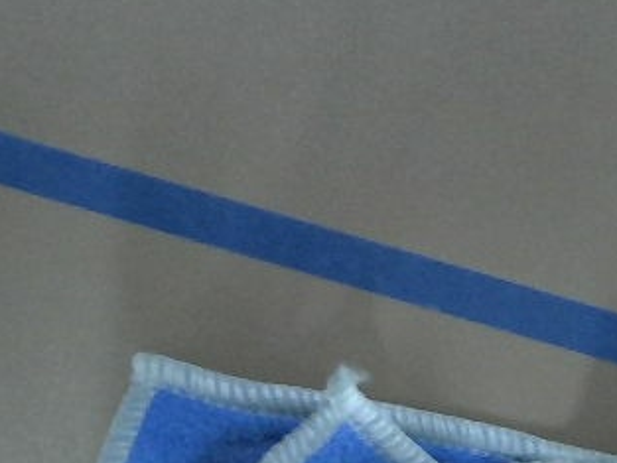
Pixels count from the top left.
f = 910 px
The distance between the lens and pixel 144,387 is 0.181 metres.
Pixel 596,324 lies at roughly 0.188 metres from the camera.
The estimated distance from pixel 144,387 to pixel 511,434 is 0.075 metres.
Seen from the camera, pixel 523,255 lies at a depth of 0.186 metres.
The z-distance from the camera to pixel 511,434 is 0.187 metres.
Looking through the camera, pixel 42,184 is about 0.179 metres away.
